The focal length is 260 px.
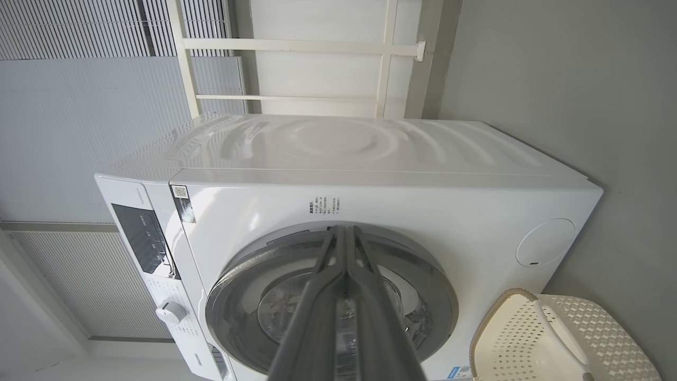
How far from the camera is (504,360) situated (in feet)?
1.72

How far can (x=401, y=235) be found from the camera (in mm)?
392

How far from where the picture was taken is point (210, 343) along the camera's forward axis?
0.55 metres

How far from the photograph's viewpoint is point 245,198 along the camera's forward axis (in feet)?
1.23

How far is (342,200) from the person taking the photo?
37.8cm

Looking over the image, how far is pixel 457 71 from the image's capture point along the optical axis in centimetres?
88.0

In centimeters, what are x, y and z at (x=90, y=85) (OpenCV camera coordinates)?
(-111.7, -46.8, 110.0)

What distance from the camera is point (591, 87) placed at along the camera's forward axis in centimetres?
41.8

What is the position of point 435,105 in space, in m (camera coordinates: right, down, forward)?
(0.370, -0.324, 0.984)

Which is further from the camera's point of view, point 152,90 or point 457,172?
point 152,90

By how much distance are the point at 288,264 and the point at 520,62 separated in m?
0.68

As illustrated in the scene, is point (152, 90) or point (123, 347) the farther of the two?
point (123, 347)

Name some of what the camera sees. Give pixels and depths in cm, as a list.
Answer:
- door (238, 296): 43.1 cm

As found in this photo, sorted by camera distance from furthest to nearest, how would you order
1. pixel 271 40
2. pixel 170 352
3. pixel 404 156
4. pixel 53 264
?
pixel 170 352, pixel 53 264, pixel 271 40, pixel 404 156

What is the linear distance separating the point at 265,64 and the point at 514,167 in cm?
99.8

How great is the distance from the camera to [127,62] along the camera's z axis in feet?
3.48

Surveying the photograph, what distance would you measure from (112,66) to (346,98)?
1.02 meters

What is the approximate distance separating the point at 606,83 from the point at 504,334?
0.49 metres
